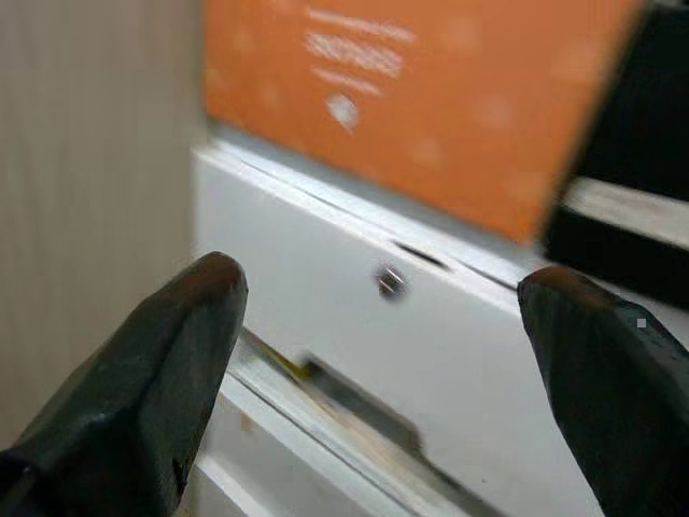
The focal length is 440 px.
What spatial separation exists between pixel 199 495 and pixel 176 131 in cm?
49.9

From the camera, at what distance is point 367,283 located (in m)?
0.30

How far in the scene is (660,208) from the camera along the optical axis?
0.652 feet

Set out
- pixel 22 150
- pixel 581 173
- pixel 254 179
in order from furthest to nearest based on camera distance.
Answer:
pixel 254 179, pixel 22 150, pixel 581 173

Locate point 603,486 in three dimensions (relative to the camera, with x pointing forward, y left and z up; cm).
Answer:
(7.1, -4.2, -3.8)

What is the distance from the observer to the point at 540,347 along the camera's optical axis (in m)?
0.09

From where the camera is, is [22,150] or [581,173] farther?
[22,150]

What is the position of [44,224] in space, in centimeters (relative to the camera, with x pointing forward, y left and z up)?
(29.4, 20.7, 2.0)

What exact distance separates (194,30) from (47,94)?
0.378 ft

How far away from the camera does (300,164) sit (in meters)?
0.32

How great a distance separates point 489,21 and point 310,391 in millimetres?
386

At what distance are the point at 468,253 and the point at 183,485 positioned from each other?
0.21m

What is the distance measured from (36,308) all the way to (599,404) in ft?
1.20

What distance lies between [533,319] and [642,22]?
164 millimetres

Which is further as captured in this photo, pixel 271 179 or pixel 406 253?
pixel 271 179

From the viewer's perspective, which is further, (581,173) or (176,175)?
(176,175)

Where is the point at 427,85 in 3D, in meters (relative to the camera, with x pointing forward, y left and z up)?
(0.242, -0.046, 0.094)

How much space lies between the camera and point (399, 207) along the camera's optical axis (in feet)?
0.93

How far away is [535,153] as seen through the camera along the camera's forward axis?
22.3cm

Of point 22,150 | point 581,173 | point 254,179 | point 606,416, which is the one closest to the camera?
point 606,416

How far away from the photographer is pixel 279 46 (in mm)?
289

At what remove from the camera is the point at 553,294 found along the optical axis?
8.5 centimetres

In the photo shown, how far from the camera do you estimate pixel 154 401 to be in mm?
58
